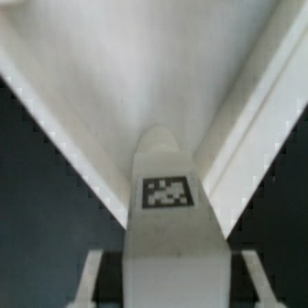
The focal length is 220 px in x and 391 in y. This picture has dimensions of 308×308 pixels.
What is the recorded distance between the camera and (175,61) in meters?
0.145

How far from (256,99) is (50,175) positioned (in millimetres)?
139

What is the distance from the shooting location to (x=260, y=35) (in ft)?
0.480

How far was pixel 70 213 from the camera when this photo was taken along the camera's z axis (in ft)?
0.526

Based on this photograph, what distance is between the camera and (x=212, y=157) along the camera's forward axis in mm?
138

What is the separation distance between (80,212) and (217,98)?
0.110 m

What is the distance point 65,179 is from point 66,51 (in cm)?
5.1

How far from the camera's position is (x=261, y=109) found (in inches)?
5.11

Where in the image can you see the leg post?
(168,227)

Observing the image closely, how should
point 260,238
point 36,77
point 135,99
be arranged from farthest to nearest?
point 260,238 → point 135,99 → point 36,77

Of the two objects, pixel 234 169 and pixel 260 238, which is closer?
pixel 234 169

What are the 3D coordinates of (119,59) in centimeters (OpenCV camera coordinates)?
(-2.4, -3.3, 14.1)

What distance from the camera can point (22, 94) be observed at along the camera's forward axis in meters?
0.113

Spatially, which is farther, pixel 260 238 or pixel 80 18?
pixel 260 238

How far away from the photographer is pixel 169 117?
15.1 centimetres

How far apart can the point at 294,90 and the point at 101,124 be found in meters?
0.121

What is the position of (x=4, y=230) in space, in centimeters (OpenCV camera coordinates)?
(-11.0, 3.2, 15.8)

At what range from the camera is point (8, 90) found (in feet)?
0.460
